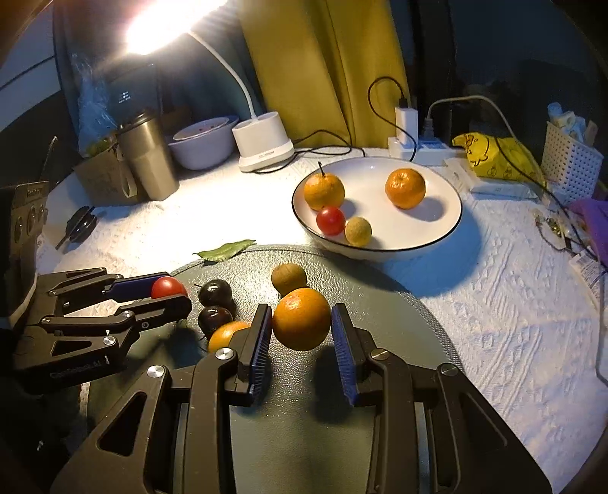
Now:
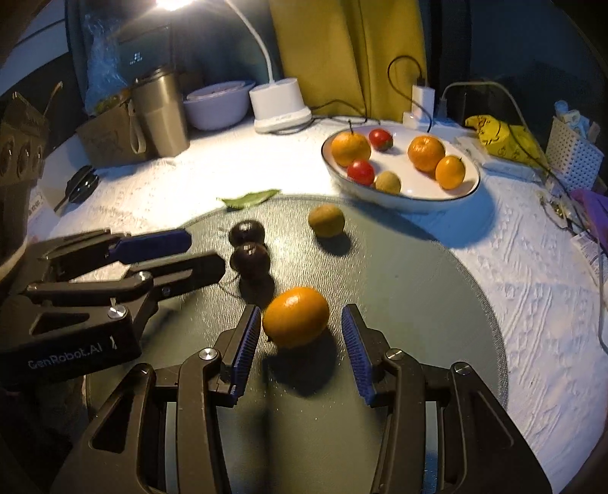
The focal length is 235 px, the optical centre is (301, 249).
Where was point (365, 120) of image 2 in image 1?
[349, 149]
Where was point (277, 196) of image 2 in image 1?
[250, 247]
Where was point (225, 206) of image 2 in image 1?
[202, 260]
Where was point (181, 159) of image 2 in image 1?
[168, 203]
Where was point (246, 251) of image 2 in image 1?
[209, 313]
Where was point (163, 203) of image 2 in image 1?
[151, 251]
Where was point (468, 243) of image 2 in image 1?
[445, 289]
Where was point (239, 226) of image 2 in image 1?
[208, 287]
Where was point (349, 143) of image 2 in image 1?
[320, 187]
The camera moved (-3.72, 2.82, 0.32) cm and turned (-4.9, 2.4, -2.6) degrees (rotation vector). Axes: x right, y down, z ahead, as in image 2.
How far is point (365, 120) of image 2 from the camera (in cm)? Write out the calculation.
Match in image 1: (349, 149)
Lens distortion: too large to triangulate
Estimated depth ≈ 37.2 cm
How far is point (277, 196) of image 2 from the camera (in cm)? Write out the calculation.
Match in image 1: (250, 247)
Lens distortion: small
Without the rotation = (250, 247) rotated by (4.9, -2.4, 2.6) degrees = (240, 224)
Disparity in x = 240 - 277 = -37 px
Pixels from centre = 240 - 301 = -61 px
Depth = (focal length × move right - pixels from centre × move ahead) / disparity = (235 × (-3.72) - (-61) × 0.32) / (-37) = (-874.2 - (-19.52)) / (-37) = -854.68 / (-37) = 23.1 cm
